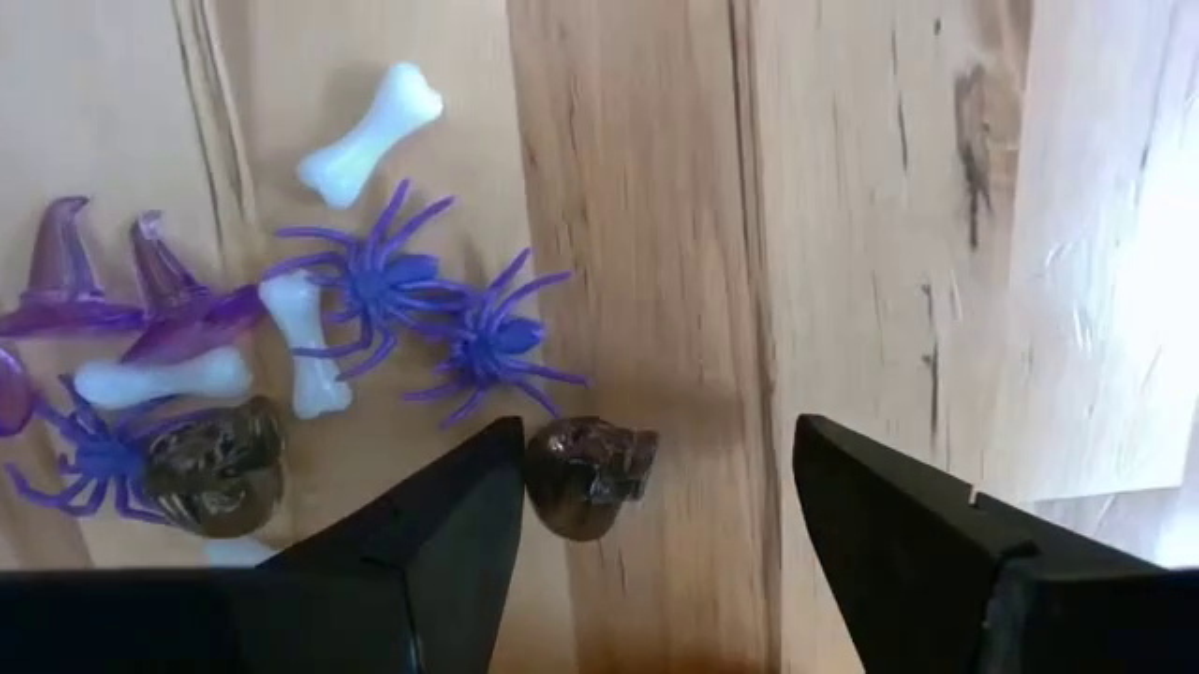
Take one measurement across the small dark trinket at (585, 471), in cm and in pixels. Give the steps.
Actual span ≈ 2.2 cm
Endpoints: (569, 539), (598, 418)
Span in pixels = √((598 − 569)² + (539 − 418)²) = 124 px
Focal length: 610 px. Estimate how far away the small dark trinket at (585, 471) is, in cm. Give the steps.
Distance = focal length × actual span ÷ span in pixels = 610 × 2.2 ÷ 124 = 10.8 cm
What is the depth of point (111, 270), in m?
0.10
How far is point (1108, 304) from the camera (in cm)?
11.5
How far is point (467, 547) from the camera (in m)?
0.07
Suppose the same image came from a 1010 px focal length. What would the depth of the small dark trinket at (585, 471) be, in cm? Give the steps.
Distance = focal length × actual span ÷ span in pixels = 1010 × 2.2 ÷ 124 = 17.9 cm
